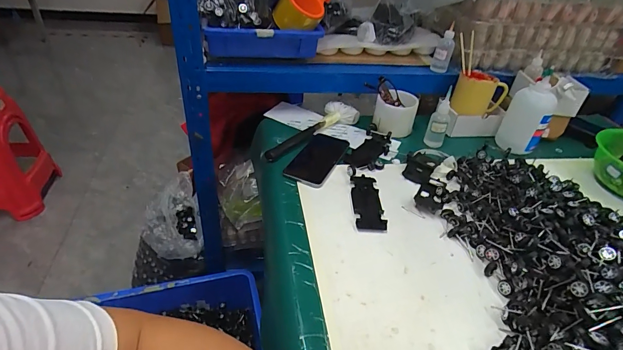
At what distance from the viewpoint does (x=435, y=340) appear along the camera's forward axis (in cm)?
40.5

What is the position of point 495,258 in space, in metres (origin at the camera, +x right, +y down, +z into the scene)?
(0.256, 0.116, 0.491)

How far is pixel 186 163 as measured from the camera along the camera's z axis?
59.86 inches

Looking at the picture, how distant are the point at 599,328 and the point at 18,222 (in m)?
1.937

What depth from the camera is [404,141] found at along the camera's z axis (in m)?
0.765

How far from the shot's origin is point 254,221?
992mm

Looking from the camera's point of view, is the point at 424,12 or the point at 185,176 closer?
the point at 424,12

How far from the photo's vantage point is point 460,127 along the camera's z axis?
2.583 ft

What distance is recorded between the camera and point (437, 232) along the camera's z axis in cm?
54.3

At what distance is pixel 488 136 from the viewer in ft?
2.624

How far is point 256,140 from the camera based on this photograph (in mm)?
851

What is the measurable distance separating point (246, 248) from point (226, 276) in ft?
0.386

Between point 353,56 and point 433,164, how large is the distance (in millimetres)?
341

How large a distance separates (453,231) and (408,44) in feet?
1.687

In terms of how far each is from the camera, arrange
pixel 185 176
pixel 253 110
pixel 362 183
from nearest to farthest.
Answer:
pixel 362 183, pixel 253 110, pixel 185 176

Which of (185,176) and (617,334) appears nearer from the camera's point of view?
(617,334)

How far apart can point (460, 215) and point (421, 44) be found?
481 millimetres

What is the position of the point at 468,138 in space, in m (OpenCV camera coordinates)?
(0.356, -0.082, 0.802)

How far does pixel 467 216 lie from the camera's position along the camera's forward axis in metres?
0.564

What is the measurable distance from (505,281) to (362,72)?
1.653 ft

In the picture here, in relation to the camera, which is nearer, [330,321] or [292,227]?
[330,321]

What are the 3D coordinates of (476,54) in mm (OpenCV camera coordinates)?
(385, -280, 822)

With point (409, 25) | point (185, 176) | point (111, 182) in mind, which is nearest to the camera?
point (409, 25)
